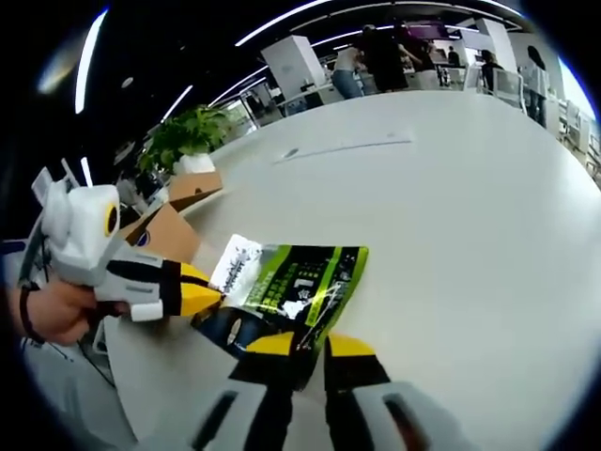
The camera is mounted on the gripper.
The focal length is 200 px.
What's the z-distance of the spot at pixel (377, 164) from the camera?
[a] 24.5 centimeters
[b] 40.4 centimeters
[a] 24.5 centimeters

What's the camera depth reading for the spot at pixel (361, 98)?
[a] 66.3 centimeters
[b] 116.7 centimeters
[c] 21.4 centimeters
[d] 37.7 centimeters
[a] 66.3 centimeters

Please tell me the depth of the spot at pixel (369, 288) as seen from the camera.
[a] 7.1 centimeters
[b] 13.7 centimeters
[b] 13.7 centimeters

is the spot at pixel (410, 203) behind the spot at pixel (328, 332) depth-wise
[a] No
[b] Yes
[b] Yes

